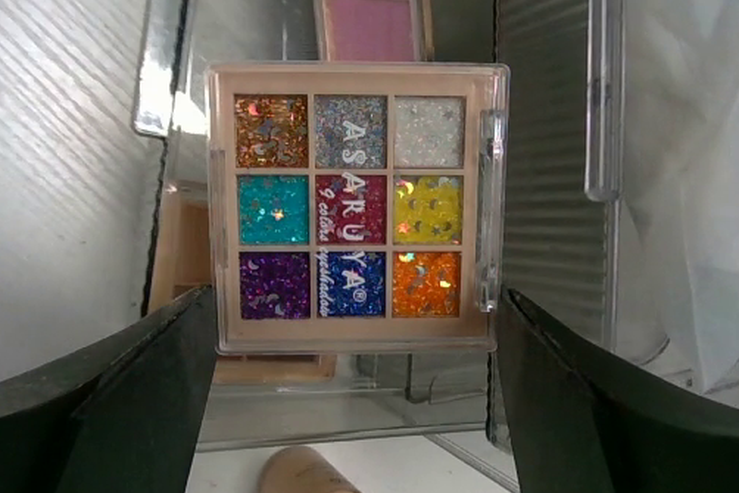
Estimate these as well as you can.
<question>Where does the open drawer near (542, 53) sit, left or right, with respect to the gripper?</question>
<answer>I'm going with right.</answer>
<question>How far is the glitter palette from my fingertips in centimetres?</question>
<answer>Approximately 2.4 centimeters.</answer>
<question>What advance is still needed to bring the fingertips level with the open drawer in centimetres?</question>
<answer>The open drawer: 7.1 centimeters.</answer>
